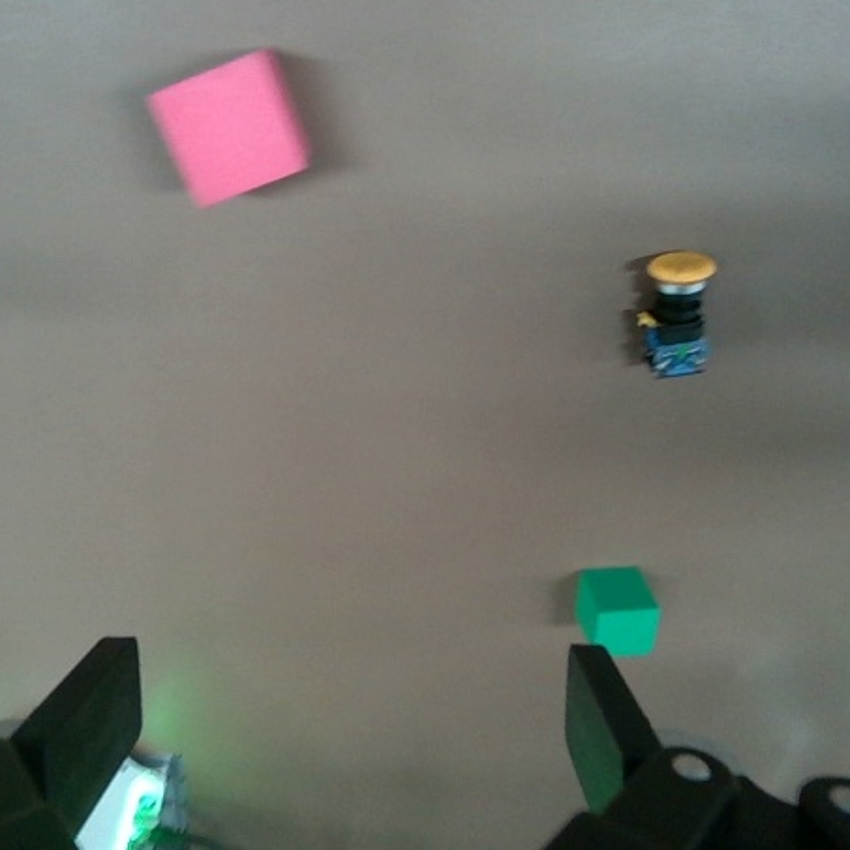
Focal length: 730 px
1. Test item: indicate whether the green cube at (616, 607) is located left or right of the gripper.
Easy: right.
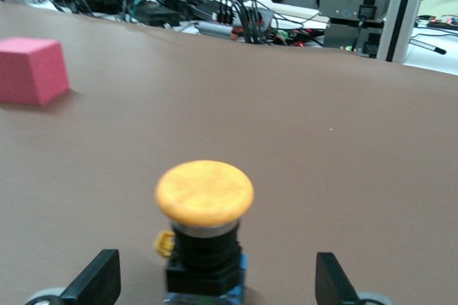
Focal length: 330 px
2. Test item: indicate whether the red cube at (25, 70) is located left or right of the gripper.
Easy: left.
